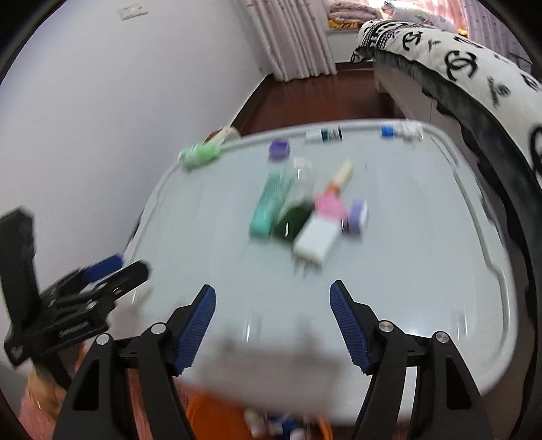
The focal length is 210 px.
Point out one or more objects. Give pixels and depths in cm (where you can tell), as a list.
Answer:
- white box (316, 242): 22.4 cm
- patterned bed cover (474, 68)
- dark green bottle (292, 220): 25.0 cm
- teal tube (266, 210): 26.7 cm
- pale table (440, 270): 17.2 cm
- green crumpled wrapper (200, 154): 39.3 cm

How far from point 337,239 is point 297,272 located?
6.0 centimetres

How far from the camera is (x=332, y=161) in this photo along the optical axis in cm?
30.6

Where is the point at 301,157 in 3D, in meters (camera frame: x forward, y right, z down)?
(0.332, 0.047, -0.132)

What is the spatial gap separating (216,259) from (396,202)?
10.02 inches

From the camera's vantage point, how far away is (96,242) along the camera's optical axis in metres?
0.458

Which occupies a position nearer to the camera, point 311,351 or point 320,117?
point 311,351

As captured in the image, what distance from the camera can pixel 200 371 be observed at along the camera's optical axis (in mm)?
199

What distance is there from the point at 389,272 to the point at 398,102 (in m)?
1.009

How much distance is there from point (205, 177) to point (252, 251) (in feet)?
0.729

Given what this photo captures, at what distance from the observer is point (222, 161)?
407mm

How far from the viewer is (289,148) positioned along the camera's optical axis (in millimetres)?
339

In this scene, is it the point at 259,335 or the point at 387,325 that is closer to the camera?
the point at 387,325

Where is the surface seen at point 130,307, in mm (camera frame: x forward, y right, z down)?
(285, -249, 126)

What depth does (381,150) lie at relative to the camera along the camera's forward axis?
0.943 feet

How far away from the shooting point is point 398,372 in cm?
4.8

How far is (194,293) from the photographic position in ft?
0.855

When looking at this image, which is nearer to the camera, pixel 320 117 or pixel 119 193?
pixel 119 193
